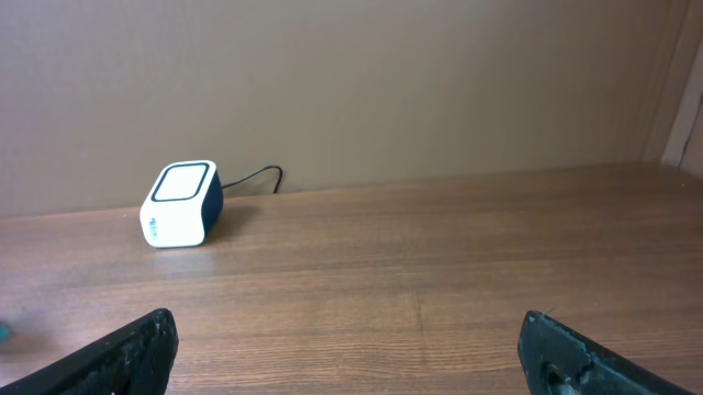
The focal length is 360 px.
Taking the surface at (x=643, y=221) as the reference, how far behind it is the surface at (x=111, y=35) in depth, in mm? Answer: 78 mm.
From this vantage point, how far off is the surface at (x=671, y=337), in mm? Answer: 298 mm.
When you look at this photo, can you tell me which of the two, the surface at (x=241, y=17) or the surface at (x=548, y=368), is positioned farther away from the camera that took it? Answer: The surface at (x=241, y=17).
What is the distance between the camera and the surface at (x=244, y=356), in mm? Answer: 318 mm.
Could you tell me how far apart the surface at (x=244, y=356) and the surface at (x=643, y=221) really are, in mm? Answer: 509 mm.
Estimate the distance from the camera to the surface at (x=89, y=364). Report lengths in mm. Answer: 65 mm.
